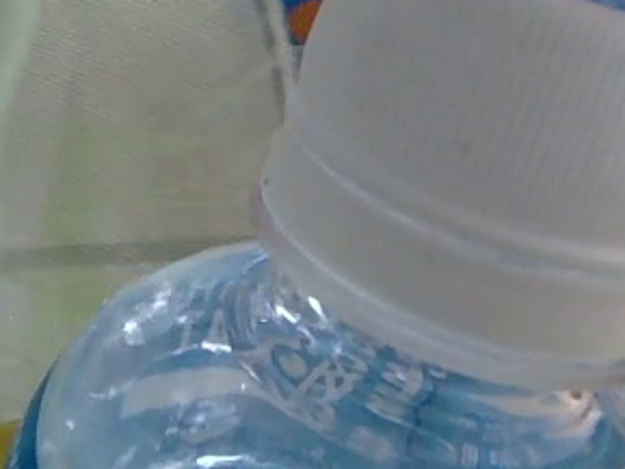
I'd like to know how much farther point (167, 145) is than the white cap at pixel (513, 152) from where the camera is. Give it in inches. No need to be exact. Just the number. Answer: 13
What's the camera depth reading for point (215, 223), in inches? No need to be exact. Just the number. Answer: 16
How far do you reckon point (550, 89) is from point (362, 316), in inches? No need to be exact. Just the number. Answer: 1
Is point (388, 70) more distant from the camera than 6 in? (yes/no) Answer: no
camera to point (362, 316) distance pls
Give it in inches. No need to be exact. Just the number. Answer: 3
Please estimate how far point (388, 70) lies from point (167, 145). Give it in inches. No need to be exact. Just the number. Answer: 13
